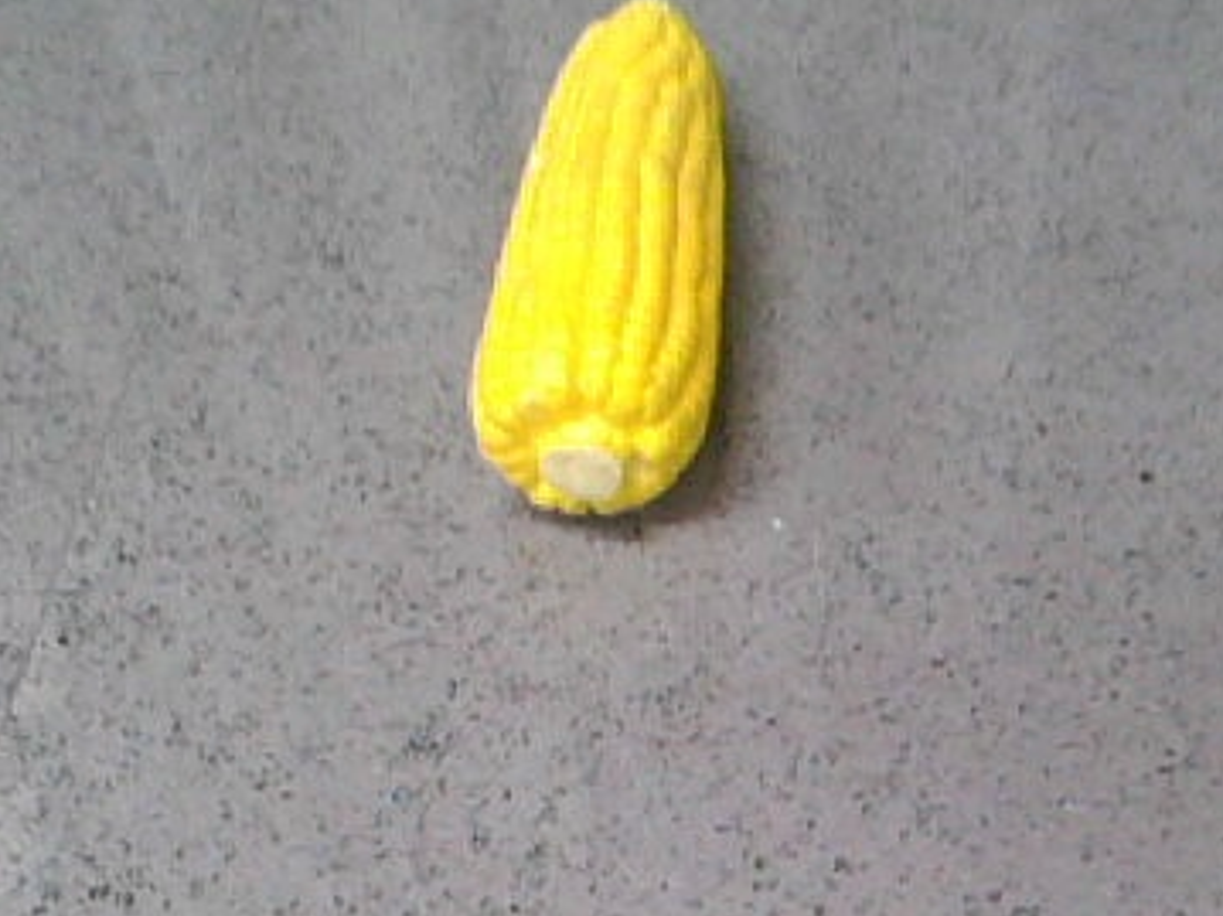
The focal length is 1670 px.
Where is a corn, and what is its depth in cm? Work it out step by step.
Pixel: (604, 308)
Endpoints: (505, 236), (720, 272)
Size in the image = √((720 - 505)² + (272 - 236)²) = 218 px
True size ≈ 4.8 cm
Distance = focal length · true size / size in the image = 1670 · 4.8 / 218 = 36.8 cm
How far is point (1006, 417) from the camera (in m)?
0.390
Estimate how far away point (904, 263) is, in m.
0.429
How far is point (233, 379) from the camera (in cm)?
40.4
